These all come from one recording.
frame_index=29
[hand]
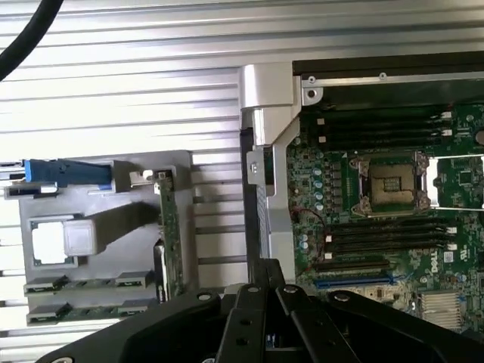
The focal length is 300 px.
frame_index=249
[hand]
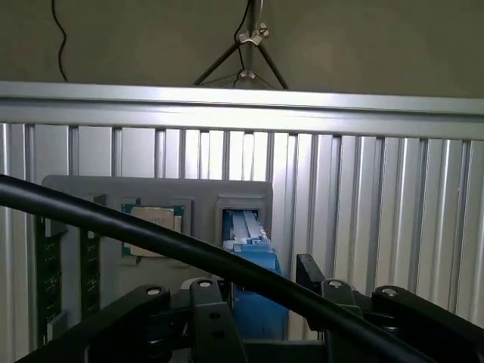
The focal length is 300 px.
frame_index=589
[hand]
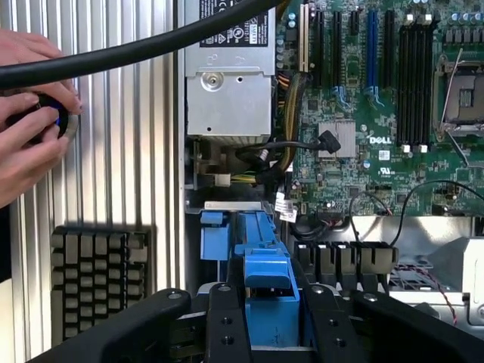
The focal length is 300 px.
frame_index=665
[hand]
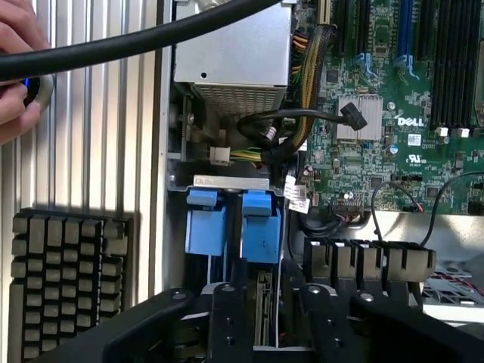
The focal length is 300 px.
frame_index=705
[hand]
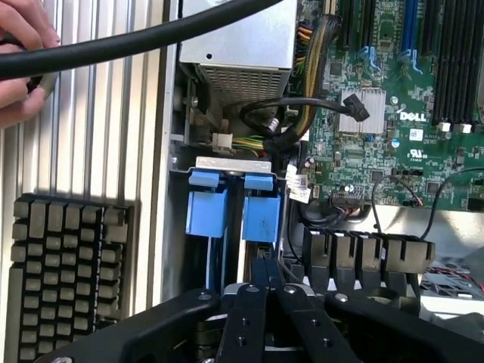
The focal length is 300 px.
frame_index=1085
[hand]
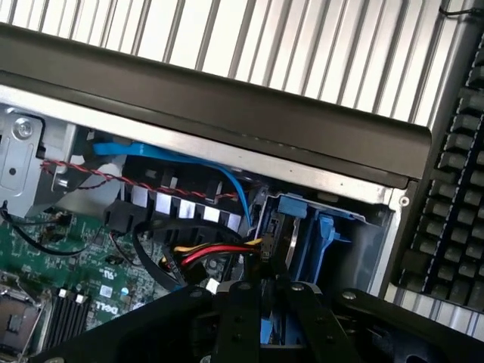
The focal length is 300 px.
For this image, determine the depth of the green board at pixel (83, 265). 13.2 inches.
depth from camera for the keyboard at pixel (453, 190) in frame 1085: 11.1 inches.
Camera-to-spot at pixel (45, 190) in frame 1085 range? 10.2 inches.
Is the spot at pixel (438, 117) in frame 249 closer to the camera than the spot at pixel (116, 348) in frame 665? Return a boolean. False
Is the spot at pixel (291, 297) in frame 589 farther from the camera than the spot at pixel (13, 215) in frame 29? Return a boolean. False
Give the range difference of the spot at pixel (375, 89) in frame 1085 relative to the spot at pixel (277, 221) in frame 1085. 5.7 inches.
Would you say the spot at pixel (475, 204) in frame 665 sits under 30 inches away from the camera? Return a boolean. True
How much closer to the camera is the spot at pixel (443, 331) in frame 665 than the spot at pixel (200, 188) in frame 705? 4.0 inches.
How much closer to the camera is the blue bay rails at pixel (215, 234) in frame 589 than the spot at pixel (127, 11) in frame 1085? 4.4 inches.
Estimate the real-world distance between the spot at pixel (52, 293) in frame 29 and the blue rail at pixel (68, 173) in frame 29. 7.3 inches.
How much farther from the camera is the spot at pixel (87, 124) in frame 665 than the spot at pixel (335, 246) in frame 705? 3.9 inches.
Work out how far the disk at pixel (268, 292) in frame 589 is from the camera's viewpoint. 4.5 inches.
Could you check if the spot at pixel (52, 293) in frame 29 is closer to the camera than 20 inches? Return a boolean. True
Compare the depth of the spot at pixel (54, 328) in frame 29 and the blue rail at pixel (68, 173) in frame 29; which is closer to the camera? The blue rail at pixel (68, 173) in frame 29.
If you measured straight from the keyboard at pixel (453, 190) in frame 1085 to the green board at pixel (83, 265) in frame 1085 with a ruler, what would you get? 15.6 inches.
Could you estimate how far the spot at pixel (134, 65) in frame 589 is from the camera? 15.4 inches.
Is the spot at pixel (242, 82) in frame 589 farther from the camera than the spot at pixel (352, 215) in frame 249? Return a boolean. False
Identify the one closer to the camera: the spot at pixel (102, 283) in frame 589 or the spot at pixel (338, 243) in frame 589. The spot at pixel (338, 243) in frame 589.
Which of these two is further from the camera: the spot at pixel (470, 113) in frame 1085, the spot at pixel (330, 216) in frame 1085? The spot at pixel (470, 113) in frame 1085.
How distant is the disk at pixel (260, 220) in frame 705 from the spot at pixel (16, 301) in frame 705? 12.2 inches.
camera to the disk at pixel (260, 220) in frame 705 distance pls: 6.9 inches.
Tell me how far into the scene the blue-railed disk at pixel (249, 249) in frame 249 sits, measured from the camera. 4.6 inches.
